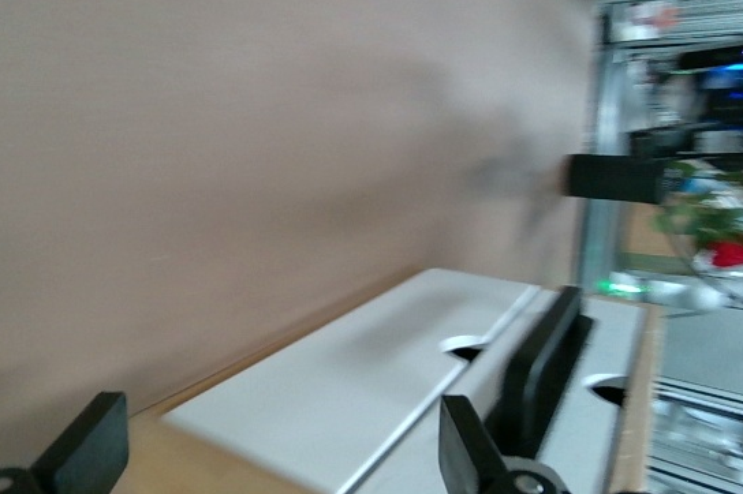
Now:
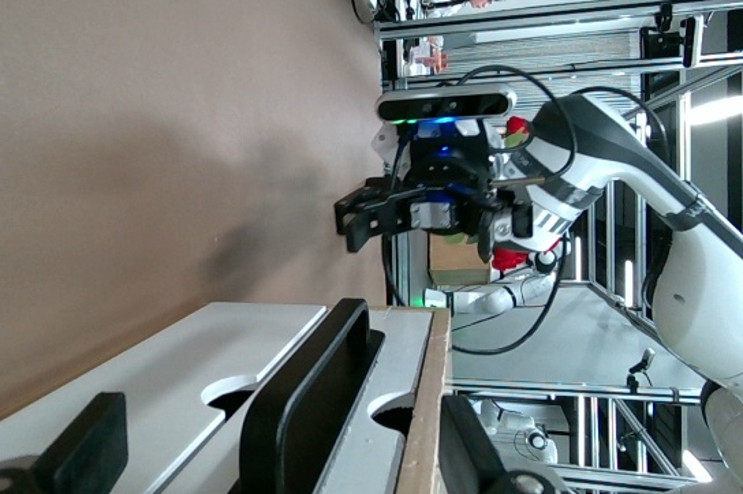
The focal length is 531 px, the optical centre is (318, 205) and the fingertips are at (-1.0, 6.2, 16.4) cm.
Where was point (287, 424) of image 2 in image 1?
[537, 381]
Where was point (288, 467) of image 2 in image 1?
[533, 412]
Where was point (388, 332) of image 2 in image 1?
[597, 319]
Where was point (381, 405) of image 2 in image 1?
[596, 382]
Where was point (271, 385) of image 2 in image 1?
[522, 349]
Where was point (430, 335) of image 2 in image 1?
[642, 329]
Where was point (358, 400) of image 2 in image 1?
[574, 373]
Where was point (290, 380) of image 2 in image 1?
[533, 346]
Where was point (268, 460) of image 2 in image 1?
[518, 403]
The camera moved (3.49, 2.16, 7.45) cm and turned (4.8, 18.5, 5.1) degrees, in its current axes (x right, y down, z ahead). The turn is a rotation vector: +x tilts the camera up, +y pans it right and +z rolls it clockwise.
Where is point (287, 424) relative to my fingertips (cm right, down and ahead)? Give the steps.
Same point in image 1: (537, 381)
Lens distortion: small
With the camera's turn undone = (537, 381) rotated by (-4.8, -18.5, -5.1) degrees = (373, 404)
Disparity in x = 373 − 287 = 86 px
Pixels from centre = 373 − 318 = 55 px
Depth = (focal length × move right − pixels from centre × move ahead) ÷ disparity = (531 × 3.49 − 55 × 7.45) ÷ 86 = (1853.19 − 409.75) ÷ 86 = 1443.44 ÷ 86 = 16.8 cm
Right of the camera = (x − centre x) × depth ÷ focal length = (287 − 318) × 16.8 ÷ 531 = -1.0 cm
Down from the camera = (y − centre y) × depth ÷ focal length = (424 − 205) × 16.8 ÷ 531 = 6.9 cm
Offset = (right, down, depth) − fingertips = (-1.0, 6.9, 16.8) − (-1.0, 6.2, 16.4) = (0.0, 0.7, 0.4) cm
Would the fingertips close on that exact spot? yes
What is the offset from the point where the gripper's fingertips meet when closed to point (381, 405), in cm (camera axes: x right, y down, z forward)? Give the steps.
Same point in image 1: (596, 382)
Lens distortion: small
With the camera's turn undone = (596, 382) rotated by (-4.8, -18.5, -5.1) degrees = (423, 394)
Disparity in x = 423 − 381 = 42 px
Pixels from centre = 423 − 318 = 105 px
Depth = (focal length × move right − pixels from centre × move ahead) ÷ disparity = (531 × 3.49 − 105 × 7.45) ÷ 42 = (1853.19 − 782.25) ÷ 42 = 1070.94 ÷ 42 = 25.5 cm
Right of the camera = (x − centre x) × depth ÷ focal length = (381 − 318) × 25.5 ÷ 531 = 3.0 cm
Down from the camera = (y − centre y) × depth ÷ focal length = (405 − 205) × 25.5 ÷ 531 = 9.6 cm
Offset = (right, down, depth) − fingertips = (3.0, 9.6, 25.5) − (-1.0, 6.2, 16.4) = (4.0, 3.4, 9.1) cm
Would the fingertips close on that exact spot? no
